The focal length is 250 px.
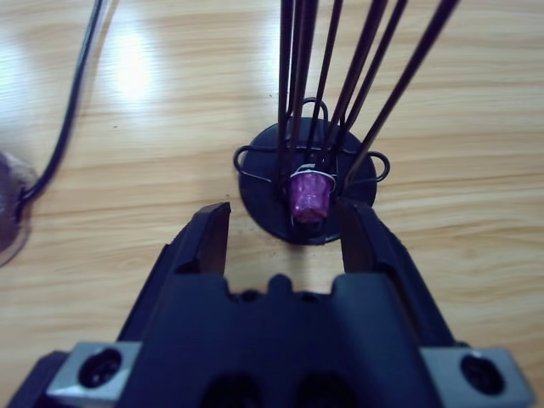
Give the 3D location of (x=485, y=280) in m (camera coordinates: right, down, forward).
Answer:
(0.158, 0.049, 0.191)

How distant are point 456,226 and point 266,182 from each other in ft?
0.514

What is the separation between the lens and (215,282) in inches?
2.59

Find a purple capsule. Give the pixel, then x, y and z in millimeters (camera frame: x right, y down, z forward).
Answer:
(307, 195), at (18, -13, 161)

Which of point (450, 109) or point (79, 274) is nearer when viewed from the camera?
point (79, 274)

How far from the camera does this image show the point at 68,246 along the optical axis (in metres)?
0.188

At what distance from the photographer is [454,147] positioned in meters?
0.226

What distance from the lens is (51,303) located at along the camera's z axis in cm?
17.6

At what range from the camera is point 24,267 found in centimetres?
18.3

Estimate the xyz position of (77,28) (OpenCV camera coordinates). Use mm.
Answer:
(-211, -197, 254)

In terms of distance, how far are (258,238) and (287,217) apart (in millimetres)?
28

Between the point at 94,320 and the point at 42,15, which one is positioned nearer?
the point at 94,320

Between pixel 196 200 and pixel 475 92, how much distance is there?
0.286 m

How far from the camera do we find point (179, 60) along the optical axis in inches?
9.64

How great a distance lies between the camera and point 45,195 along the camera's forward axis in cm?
20.0

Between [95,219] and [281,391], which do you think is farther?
[95,219]

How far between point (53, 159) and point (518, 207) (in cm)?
39.0

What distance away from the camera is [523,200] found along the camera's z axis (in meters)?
0.212
